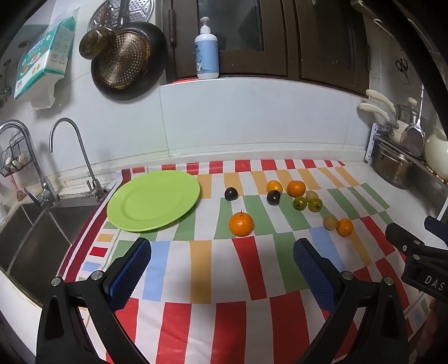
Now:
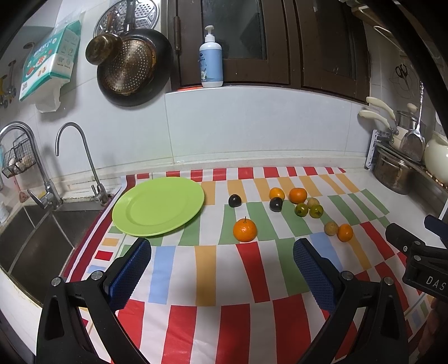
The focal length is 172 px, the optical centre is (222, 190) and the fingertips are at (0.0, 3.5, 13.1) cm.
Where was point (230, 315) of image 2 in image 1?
[226, 312]
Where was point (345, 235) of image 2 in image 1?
[345, 230]
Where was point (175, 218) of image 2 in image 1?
[170, 213]
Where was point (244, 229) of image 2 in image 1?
[240, 223]
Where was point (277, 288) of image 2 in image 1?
[274, 284]
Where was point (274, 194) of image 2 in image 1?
[272, 187]
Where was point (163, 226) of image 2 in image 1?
[158, 220]
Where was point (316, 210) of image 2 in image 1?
[315, 204]
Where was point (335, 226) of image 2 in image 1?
[335, 220]
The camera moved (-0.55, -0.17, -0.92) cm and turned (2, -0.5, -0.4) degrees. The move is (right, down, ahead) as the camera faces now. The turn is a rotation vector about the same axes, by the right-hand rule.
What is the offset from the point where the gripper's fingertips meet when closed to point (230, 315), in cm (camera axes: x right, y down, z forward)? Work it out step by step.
Match in image 1: (226, 312)
Lens distortion: too large to triangulate
Estimated depth ~ 17.5 cm
Right of the camera ~ 1.1 cm
Down from the camera ~ 15.7 cm
From the fingertips = (right, down, depth) - fingertips = (1.1, 15.7, 17.5) - (0.0, 3.5, 13.1) = (1.1, 12.2, 4.4) cm
Is that point where the fingertips would close? no
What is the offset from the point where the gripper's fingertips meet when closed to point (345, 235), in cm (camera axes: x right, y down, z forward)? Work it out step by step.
Match in image 1: (345, 230)
Lens distortion: too large to triangulate
Estimated depth ~ 24.5 cm
Right of the camera ~ 22.5 cm
Down from the camera ~ 8.2 cm
From the fingertips = (right, down, depth) - fingertips = (22.5, 8.2, 24.5) - (0.0, 3.5, 13.1) = (22.5, 4.7, 11.4) cm
Is that point where the fingertips would close? no
